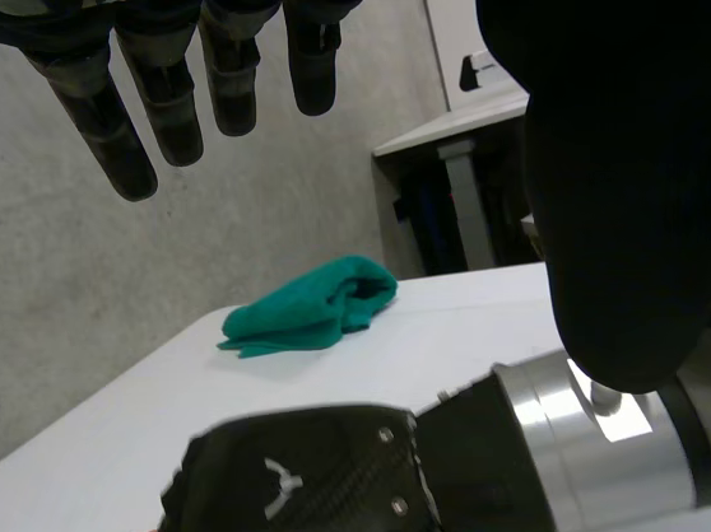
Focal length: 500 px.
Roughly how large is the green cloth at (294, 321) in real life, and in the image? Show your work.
Physical size ~ 24.2 cm
Endpoints: (239, 349), (390, 274)
Size in pixels = sqrt((390 - 239)**2 + (349 - 274)**2) = 169 px
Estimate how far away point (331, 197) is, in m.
1.491
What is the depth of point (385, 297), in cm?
70.8
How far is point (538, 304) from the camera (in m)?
0.579
